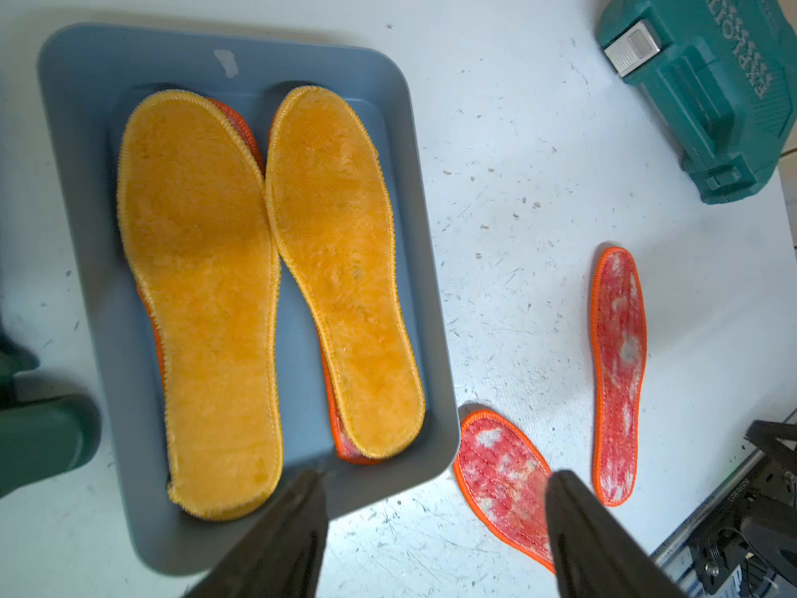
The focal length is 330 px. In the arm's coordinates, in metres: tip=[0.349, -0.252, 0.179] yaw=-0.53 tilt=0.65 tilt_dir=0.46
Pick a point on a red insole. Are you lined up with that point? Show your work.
Red insole: at (617, 312)
Going straight down, the gripper lands at: (356, 387)
Offset right in the picture ≈ 0.259 m
Offset up in the picture ≈ 0.050 m
Picture right, in the arm's axes = (cos(yaw), sin(yaw)) = (cos(-0.53), sin(-0.53)) = (0.863, -0.506)
Picture up, in the arm's axes = (-sin(yaw), cos(yaw)) = (0.506, 0.863)
Move = offset right × picture right + offset up × picture up = 0.259 × (0.863, -0.506) + 0.050 × (0.506, 0.863) = (0.249, -0.088) m
New position = tip + move = (0.349, -0.252) + (0.249, -0.088) = (0.598, -0.340) m
Length of the move = √(0.249² + (-0.088)²) = 0.264 m
Lined up (within 0.02 m)? 0.264 ≥ 0.02, so no
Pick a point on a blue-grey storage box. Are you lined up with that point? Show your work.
Blue-grey storage box: at (102, 65)
Going straight down, the gripper lands at: (356, 387)
Offset right in the picture ≈ -0.140 m
Offset up in the picture ≈ 0.174 m
Picture right, in the arm's axes = (cos(yaw), sin(yaw)) = (cos(-0.53), sin(-0.53)) = (0.863, -0.506)
Picture up, in the arm's axes = (-sin(yaw), cos(yaw)) = (0.506, 0.863)
Move = offset right × picture right + offset up × picture up = -0.140 × (0.863, -0.506) + 0.174 × (0.506, 0.863) = (-0.033, 0.221) m
New position = tip + move = (0.349, -0.252) + (-0.033, 0.221) = (0.316, -0.031) m
Length of the move = √((-0.033)² + 0.221²) = 0.223 m
Lined up (within 0.02 m)? 0.223 ≥ 0.02, so no
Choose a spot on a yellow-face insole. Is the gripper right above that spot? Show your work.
Yellow-face insole: at (192, 213)
Going straight down, the gripper lands at: (356, 387)
Offset right in the picture ≈ -0.097 m
Offset up in the picture ≈ 0.102 m
Picture right, in the arm's axes = (cos(yaw), sin(yaw)) = (cos(-0.53), sin(-0.53)) = (0.863, -0.506)
Picture up, in the arm's axes = (-sin(yaw), cos(yaw)) = (0.506, 0.863)
Move = offset right × picture right + offset up × picture up = -0.097 × (0.863, -0.506) + 0.102 × (0.506, 0.863) = (-0.032, 0.137) m
New position = tip + move = (0.349, -0.252) + (-0.032, 0.137) = (0.317, -0.115) m
Length of the move = √((-0.032)² + 0.137²) = 0.141 m
Lined up (within 0.02 m)? 0.141 ≥ 0.02, so no
